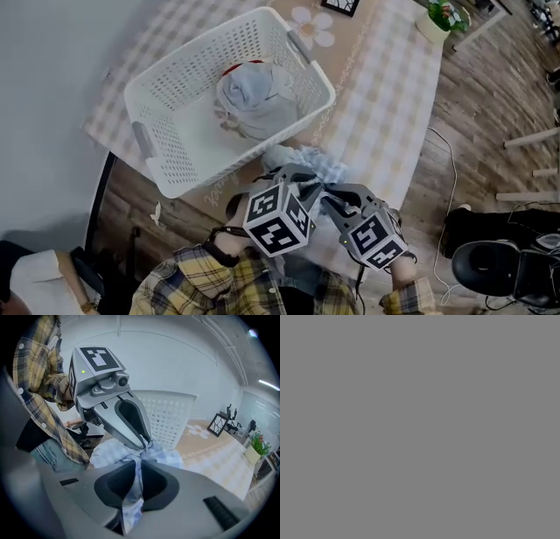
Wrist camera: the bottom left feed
**Can you tell how far the spot at column 145, row 369 is from the camera? Use a full sentence.**
In this image, the depth of the spot at column 145, row 369 is roughly 857 millimetres.

**What's nearer the camera in this picture, the spot at column 129, row 430 or the spot at column 134, row 367? Use a full sentence.**
When the spot at column 129, row 430 and the spot at column 134, row 367 are compared by distance to the camera, the closer is the spot at column 129, row 430.

**distance camera the spot at column 133, row 408
Use a full sentence.**
Relative to the camera, the spot at column 133, row 408 sits at a depth of 123 millimetres.

**In this image, which is closer: the spot at column 117, row 407 or the spot at column 183, row 383? Use a full sentence.**
From the camera's viewpoint, the closer of the spot at column 117, row 407 and the spot at column 183, row 383 is the spot at column 117, row 407.

**Distance, the spot at column 117, row 407 to the spot at column 134, row 367? Use a full sentence.**
The distance of the spot at column 117, row 407 from the spot at column 134, row 367 is about 1153 millimetres.

**Estimate the distance that separates the spot at column 129, row 430 and the spot at column 133, row 408. Use a full sentence.**
The distance from the spot at column 129, row 430 to the spot at column 133, row 408 is 49 millimetres.

